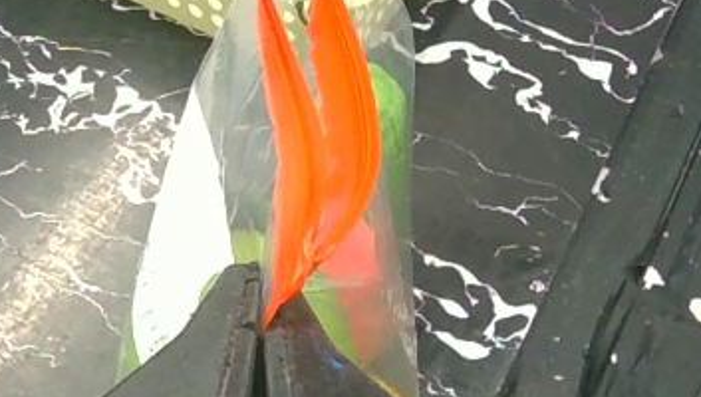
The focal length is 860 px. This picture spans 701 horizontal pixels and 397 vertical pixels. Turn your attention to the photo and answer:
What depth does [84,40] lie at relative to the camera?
1.583ft

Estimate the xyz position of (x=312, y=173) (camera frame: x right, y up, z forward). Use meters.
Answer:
(-0.007, 0.004, 0.141)

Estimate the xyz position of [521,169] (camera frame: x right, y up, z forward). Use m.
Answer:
(0.087, 0.015, 0.453)

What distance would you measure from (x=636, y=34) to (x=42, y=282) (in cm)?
34.9

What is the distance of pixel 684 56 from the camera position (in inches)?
19.45

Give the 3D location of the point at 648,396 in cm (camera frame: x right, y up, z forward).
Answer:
(13.4, -9.0, 40.3)

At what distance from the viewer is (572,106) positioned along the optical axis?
0.472m

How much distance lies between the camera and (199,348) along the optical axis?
0.102 meters

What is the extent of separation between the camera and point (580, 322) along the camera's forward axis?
42.3 cm

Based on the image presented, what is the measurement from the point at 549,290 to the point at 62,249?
0.241 metres

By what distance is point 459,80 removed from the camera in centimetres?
47.7

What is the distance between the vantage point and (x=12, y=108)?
460mm

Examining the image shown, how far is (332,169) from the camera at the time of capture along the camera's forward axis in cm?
14.1

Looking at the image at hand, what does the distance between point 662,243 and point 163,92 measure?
0.888 ft

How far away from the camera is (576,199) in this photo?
44.5cm

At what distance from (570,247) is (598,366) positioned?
0.060 meters
